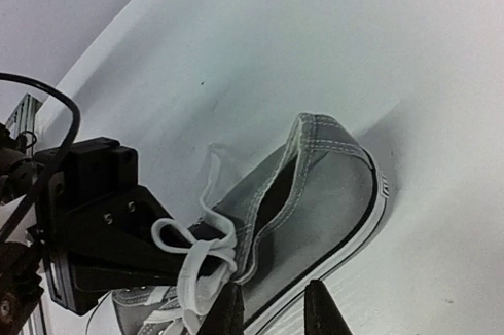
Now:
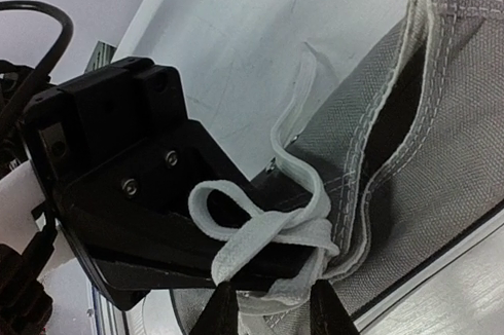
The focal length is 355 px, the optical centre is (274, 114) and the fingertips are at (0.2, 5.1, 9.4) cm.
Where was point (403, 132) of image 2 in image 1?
[281, 205]
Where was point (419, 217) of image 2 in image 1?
[290, 254]
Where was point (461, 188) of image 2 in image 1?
[314, 238]
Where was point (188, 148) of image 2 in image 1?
[142, 202]
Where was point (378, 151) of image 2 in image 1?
[265, 214]
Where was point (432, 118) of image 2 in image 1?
[298, 198]
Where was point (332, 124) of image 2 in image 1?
[239, 197]
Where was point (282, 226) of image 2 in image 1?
[210, 247]
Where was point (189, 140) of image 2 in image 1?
[142, 197]
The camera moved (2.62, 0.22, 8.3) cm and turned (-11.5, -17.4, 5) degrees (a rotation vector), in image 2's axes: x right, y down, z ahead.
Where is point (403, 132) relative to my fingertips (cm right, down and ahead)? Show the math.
Same point in image 1: (281, 205)
Lens distortion: small
With the camera's turn undone = (281, 205) rotated by (11.5, 17.4, -5) degrees = (396, 129)
Shift in x = 396 - 403 = -7 px, too small to triangulate
Depth ≈ 10.0 cm
Right of the camera ≈ 3.8 cm
Down from the camera ≈ 0.5 cm
From the fingertips = (right, down, depth) - fingertips = (3.8, 0.5, 10.0) - (0.2, 5.1, 9.4) = (3.6, -4.6, 0.6) cm
If I closed now, would that point be between the fingertips? no
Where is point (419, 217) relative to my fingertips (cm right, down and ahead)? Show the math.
Same point in image 1: (290, 254)
Lens distortion: too large to triangulate
Depth ≈ 9.9 cm
Right of the camera ≈ 4.4 cm
Down from the camera ≈ 3.1 cm
From the fingertips = (right, down, depth) - fingertips = (4.4, 3.1, 9.9) - (0.2, 5.1, 9.4) = (4.2, -2.0, 0.5) cm
If I closed now, would that point be between the fingertips? maybe
